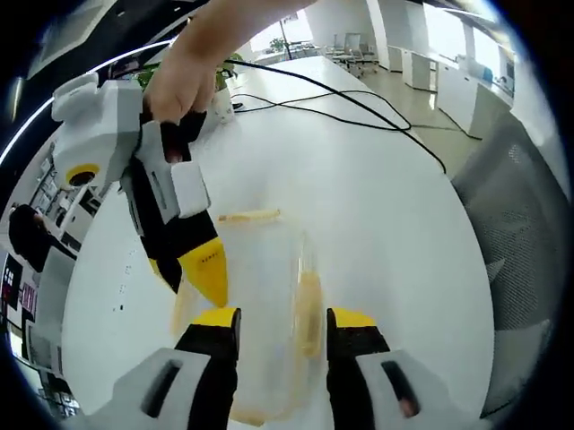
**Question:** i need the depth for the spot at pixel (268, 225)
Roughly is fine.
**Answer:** about 26 centimeters

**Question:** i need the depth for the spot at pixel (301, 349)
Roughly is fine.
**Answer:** about 16 centimeters

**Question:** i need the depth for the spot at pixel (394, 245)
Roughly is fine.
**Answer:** about 19 centimeters

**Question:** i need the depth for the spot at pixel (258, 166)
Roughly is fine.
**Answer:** about 34 centimeters

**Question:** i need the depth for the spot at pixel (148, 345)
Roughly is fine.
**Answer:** about 18 centimeters

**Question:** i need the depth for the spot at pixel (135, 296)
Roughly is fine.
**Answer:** about 24 centimeters

